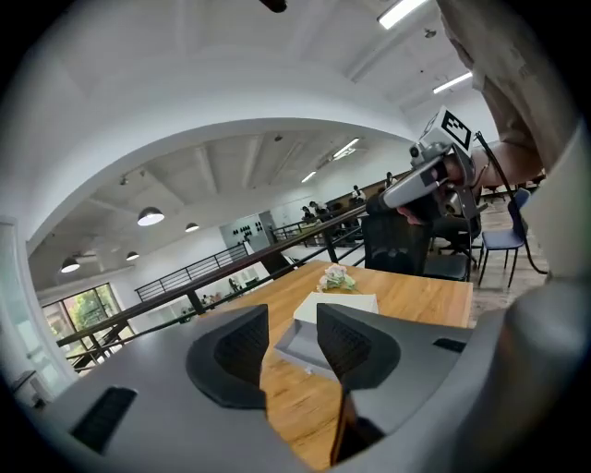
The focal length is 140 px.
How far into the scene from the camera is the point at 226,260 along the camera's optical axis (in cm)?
652.9

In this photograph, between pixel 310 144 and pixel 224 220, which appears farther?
pixel 224 220

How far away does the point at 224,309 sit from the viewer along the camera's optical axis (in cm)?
76.8

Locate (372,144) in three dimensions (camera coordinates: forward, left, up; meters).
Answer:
(4.535, -3.151, 3.648)

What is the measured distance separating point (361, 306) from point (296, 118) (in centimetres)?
169.8

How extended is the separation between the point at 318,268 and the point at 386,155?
18.988ft

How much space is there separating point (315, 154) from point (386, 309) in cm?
597.4

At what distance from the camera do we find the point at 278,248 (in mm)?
1129

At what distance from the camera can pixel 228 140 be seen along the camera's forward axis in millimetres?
3005

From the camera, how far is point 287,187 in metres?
7.481

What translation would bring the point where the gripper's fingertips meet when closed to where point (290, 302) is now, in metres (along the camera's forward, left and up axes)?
(0.535, 0.026, -0.280)

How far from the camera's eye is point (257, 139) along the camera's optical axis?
3165mm

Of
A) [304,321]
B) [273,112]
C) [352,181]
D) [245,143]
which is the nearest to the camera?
[304,321]

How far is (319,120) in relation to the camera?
135.4 cm

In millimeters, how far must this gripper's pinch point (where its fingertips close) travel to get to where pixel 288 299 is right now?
635

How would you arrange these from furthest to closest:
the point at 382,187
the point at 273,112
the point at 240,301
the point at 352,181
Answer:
the point at 352,181 → the point at 382,187 → the point at 273,112 → the point at 240,301

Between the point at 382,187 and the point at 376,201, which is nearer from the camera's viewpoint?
the point at 376,201

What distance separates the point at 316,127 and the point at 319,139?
325.1cm

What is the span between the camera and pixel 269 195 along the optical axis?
704.1cm

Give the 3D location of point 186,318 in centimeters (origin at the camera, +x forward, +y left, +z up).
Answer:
(78.5, 79.5, -61.8)

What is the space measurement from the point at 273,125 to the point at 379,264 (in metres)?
1.601

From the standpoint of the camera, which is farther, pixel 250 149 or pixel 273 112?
pixel 250 149

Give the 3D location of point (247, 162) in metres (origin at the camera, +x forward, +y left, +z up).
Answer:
(4.417, 1.623, 2.583)

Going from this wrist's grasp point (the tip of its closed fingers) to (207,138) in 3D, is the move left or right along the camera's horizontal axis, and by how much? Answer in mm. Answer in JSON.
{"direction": "left", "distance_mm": 792}

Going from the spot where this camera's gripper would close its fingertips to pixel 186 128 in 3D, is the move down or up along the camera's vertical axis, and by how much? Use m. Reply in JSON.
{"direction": "up", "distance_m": 0.912}

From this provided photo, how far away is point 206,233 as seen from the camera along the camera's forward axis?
601.6 cm

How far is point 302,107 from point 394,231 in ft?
5.293
